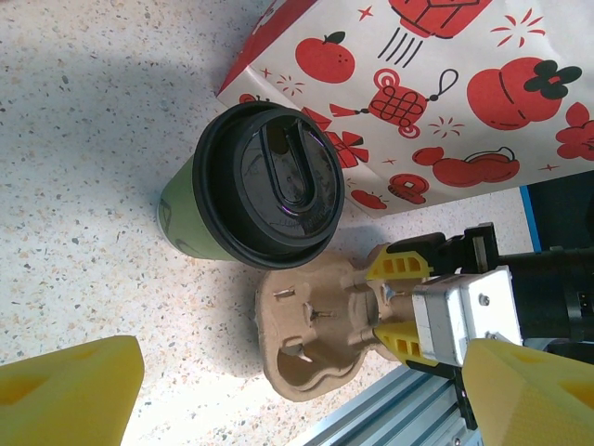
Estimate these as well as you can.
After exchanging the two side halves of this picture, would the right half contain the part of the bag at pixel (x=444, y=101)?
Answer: no
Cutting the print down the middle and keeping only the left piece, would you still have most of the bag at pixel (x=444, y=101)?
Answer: no
